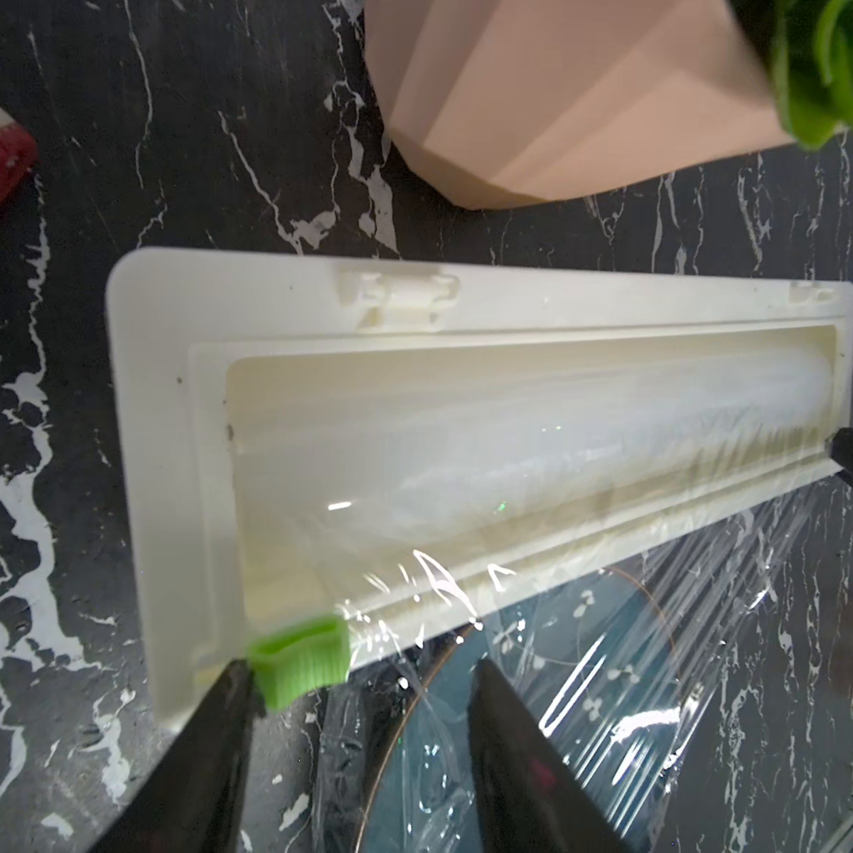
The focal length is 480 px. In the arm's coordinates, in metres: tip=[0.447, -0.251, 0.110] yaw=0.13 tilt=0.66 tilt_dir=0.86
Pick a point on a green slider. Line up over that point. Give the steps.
Green slider: pixel (303, 659)
Where the gripper would land: (342, 662)
Offset right in the image ≈ -0.010 m
Offset up in the image ≈ 0.004 m
Image right, in the arm's axes = (cos(yaw), sin(yaw)) = (cos(0.13), sin(0.13)) = (0.992, 0.130)
Image up, in the arm's axes = (-sin(yaw), cos(yaw)) = (-0.130, 0.992)
Move = offset right × image right + offset up × image up = -0.010 × (0.992, 0.130) + 0.004 × (-0.130, 0.992) = (-0.010, 0.003) m
Target = tip + move = (0.447, -0.251) + (-0.010, 0.003) = (0.437, -0.248) m
Distance to move = √((-0.010)² + 0.003²) = 0.010 m
Lined up to begin with (within 0.02 m)? 0.010 < 0.02, so yes
